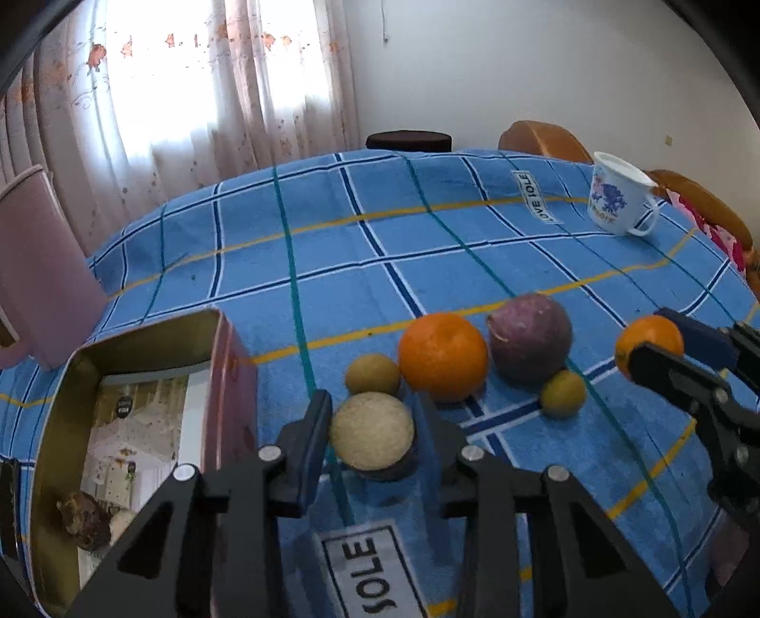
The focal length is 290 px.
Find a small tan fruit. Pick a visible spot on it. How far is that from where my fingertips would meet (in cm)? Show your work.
Where the fingertips would meet: at (371, 400), depth ≈ 13.1 cm
Small tan fruit: at (373, 374), depth ≈ 13.9 cm
Forward = object depth − fingertip depth = 13.9 − 13.1 = 0.8 cm
Right of the fingertips ≈ 0.1 cm
Down from the fingertips ≈ -1.1 cm
Distance = √(forward² + right² + down²) = √(0.8² + 0.1² + (-1.1)²) = 1.4 cm
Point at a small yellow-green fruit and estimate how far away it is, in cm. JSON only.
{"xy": [563, 393], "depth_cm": 12.3}
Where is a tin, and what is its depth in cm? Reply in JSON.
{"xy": [143, 342], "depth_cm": 15.0}
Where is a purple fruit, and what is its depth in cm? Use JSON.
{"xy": [530, 338], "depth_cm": 12.7}
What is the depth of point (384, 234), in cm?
27.6
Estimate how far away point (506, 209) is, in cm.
30.5
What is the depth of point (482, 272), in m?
0.225
